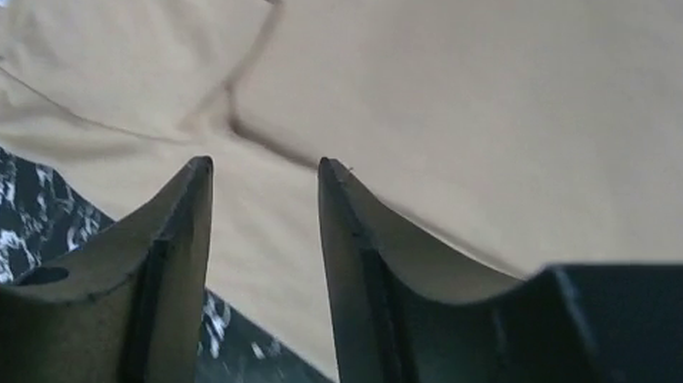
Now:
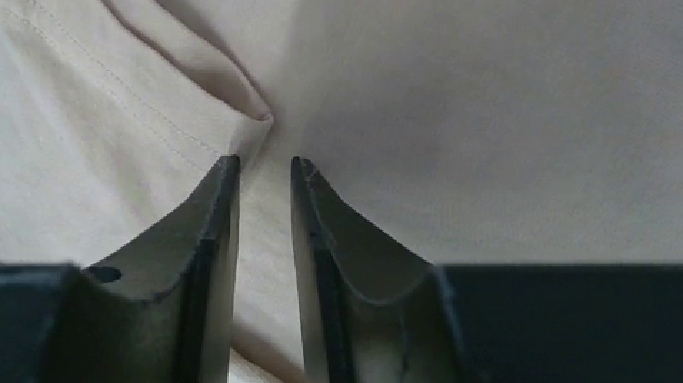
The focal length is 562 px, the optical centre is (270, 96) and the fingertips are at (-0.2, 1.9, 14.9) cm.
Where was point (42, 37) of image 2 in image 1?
out of view
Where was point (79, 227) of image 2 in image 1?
[159, 88]
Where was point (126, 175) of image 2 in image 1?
[197, 45]
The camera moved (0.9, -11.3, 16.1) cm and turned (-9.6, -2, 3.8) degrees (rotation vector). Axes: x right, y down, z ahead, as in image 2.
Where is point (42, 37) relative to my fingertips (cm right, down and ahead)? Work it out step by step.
Match in image 1: out of view, so can't triangulate
Depth by eye ≈ 18.4 cm
Right of the camera = (x - centre x) * depth / focal length = (42 - 270) * 18.4 / 562 = -7.5 cm
Down from the camera = (y - centre y) * depth / focal length = (37 - 96) * 18.4 / 562 = -1.9 cm
From the fingertips = (right, down, depth) - fingertips = (-7.5, -1.9, 18.4) - (-0.2, 1.9, 14.9) = (-7.3, -3.8, 3.5) cm
Between the fingers? no
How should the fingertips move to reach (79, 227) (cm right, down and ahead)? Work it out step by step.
Match in image 1: (159, 88)
Lens distortion: small
Without the rotation = (159, 88) rotated by (9.6, 2, -3.8) degrees = (174, 0)
Disparity in y = 0 - 227 = -227 px
Pixels from centre = 0 - 96 = -96 px
Depth = (focal length * move down - pixels from centre * move ahead) / disparity = (562 * (-11.3) - (-96) * 16.1) / (-227) = (-6350.6 - (-1545.6)) / (-227) = -4805 / (-227) = 21.2 cm
Right of the camera = (x - centre x) * depth / focal length = (79 - 270) * 21.2 / 562 = -7.2 cm
Down from the camera = (y - centre y) * depth / focal length = (227 - 96) * 21.2 / 562 = 4.9 cm
From the fingertips = (right, down, depth) - fingertips = (-7.2, 4.9, 21.2) - (-0.2, 1.9, 14.9) = (-7.0, 3.0, 6.3) cm
Between the fingers? no
